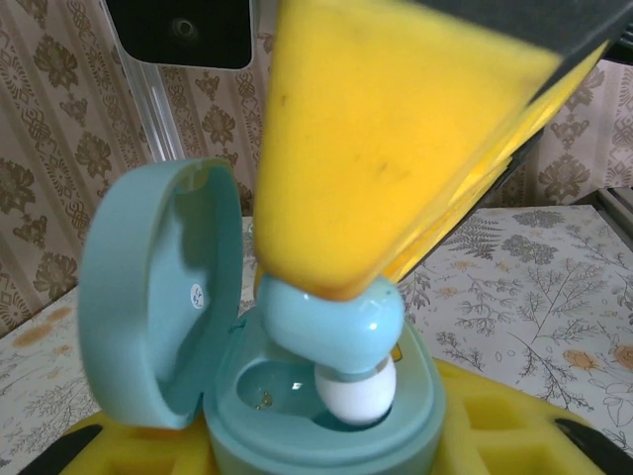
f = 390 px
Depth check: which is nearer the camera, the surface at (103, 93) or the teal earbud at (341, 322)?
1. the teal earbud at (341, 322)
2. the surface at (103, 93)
1
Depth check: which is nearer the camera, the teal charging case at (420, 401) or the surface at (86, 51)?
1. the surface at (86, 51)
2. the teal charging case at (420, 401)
2
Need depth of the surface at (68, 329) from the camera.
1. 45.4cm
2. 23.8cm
1
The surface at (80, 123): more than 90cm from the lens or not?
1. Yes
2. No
2
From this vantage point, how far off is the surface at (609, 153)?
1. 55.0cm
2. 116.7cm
1
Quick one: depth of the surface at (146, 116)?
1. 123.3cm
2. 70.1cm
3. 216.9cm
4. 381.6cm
2
